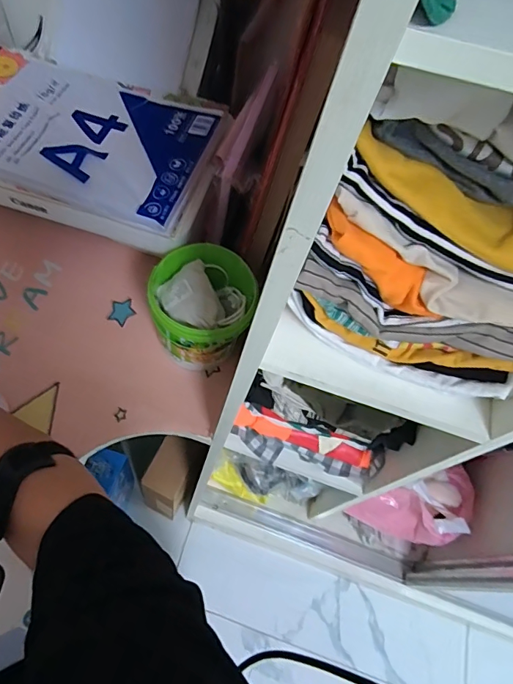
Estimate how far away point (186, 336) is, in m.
0.528
